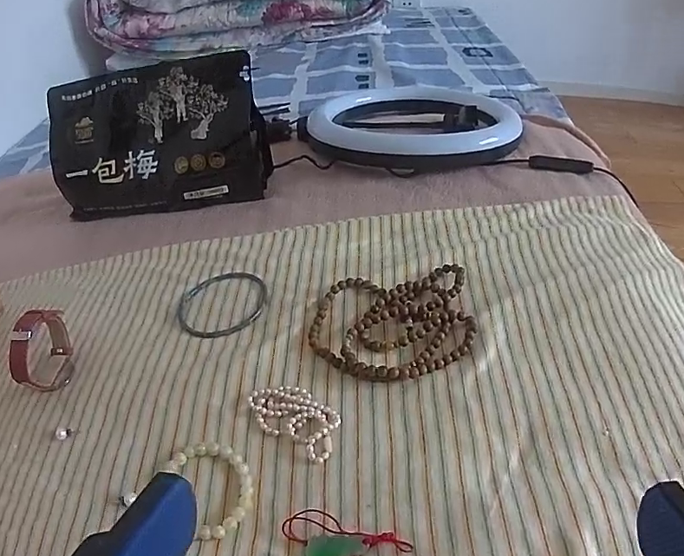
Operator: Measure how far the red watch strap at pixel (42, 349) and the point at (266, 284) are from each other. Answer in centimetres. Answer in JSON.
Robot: {"answer_cm": 19.5}
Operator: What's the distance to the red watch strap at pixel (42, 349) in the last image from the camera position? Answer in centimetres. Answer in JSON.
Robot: {"answer_cm": 38.2}
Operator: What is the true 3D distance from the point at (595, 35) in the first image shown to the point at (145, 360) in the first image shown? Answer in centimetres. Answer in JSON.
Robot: {"answer_cm": 173.8}
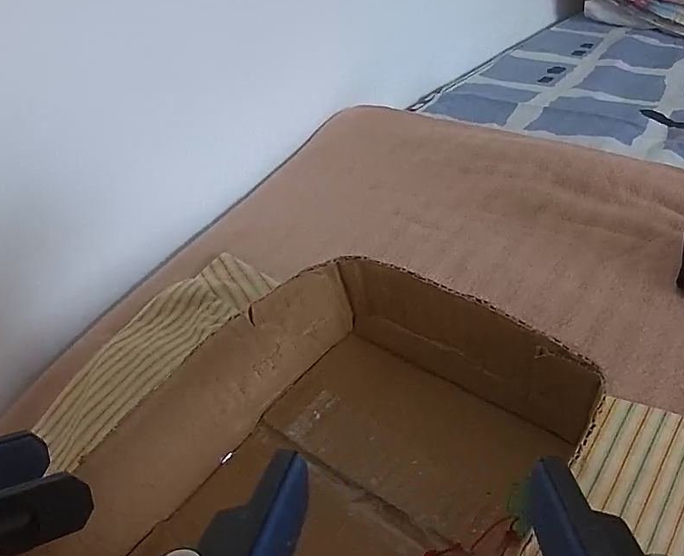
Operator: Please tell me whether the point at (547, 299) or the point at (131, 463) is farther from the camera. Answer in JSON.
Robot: {"answer": "point at (547, 299)"}
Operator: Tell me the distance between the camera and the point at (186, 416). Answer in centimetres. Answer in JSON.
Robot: {"answer_cm": 25.8}
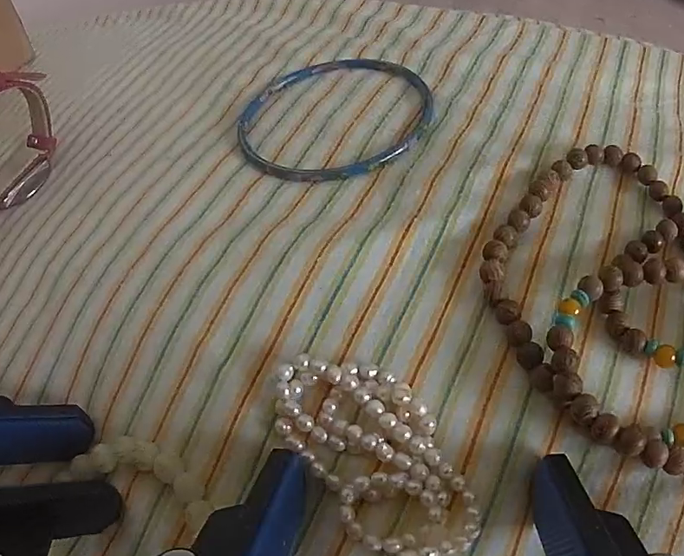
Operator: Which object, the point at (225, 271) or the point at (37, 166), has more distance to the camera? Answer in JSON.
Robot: {"answer": "point at (37, 166)"}
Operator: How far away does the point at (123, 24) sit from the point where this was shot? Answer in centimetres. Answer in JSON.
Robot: {"answer_cm": 27.8}
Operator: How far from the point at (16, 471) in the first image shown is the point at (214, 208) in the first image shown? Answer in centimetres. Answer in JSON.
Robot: {"answer_cm": 32.0}
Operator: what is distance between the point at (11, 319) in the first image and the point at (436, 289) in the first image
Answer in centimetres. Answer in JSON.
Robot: {"answer_cm": 37.3}
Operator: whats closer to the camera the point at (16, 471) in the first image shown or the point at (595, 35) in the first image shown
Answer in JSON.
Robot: {"answer": "point at (16, 471) in the first image shown"}
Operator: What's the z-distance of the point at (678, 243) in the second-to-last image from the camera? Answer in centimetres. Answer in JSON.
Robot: {"answer_cm": 33.8}
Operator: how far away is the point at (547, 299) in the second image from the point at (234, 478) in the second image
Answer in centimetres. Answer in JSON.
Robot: {"answer_cm": 22.0}
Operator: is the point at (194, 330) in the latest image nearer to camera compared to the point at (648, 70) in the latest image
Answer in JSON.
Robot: {"answer": true}
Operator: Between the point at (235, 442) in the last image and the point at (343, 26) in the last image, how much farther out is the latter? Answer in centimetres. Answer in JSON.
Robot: {"answer_cm": 10.3}
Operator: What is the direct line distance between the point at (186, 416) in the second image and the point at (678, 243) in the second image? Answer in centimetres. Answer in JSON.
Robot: {"answer_cm": 35.1}
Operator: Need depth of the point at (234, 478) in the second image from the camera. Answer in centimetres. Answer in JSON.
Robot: {"answer_cm": 26.6}
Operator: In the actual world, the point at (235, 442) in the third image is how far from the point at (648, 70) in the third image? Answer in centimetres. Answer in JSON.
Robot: {"answer_cm": 21.1}
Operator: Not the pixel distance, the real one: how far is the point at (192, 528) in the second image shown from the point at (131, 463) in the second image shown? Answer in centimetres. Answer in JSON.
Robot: {"answer_cm": 4.7}
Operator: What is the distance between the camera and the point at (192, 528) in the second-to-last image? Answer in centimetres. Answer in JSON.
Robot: {"answer_cm": 24.6}
